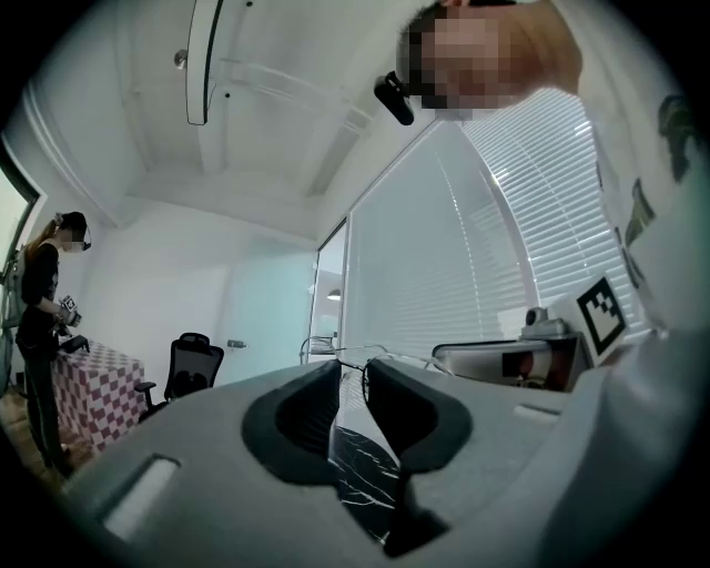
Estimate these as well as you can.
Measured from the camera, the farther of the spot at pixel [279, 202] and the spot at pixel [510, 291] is the spot at pixel [279, 202].
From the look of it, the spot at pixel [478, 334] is 0.4 m from the camera.
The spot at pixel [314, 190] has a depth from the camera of 2.3 m.
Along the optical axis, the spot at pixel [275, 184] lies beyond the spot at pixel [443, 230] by 1.4 m.
